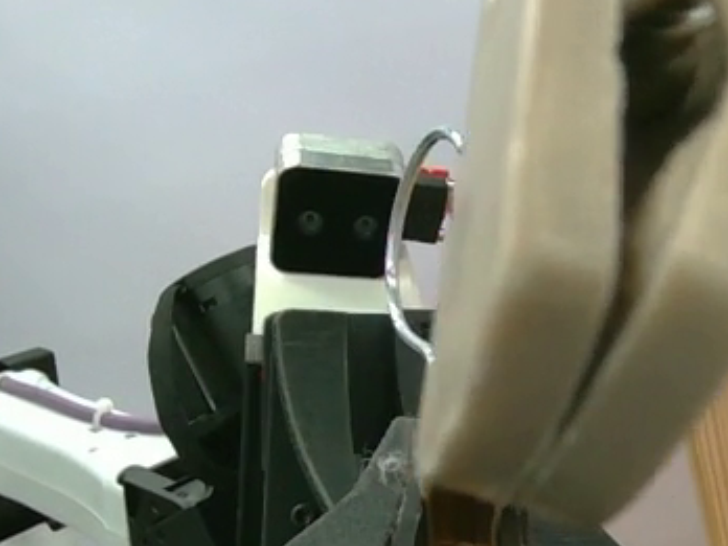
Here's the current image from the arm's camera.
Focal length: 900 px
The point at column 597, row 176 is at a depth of 6.8 cm.
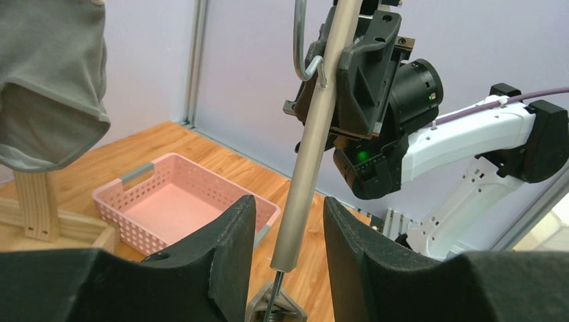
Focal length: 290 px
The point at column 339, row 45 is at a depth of 15.5 cm.
